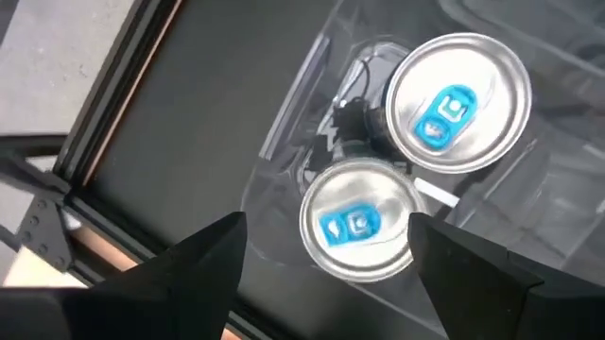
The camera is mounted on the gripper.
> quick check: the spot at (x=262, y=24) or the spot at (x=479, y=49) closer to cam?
spot at (x=479, y=49)
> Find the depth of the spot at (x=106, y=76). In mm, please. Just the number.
260
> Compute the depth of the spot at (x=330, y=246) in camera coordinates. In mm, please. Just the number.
130
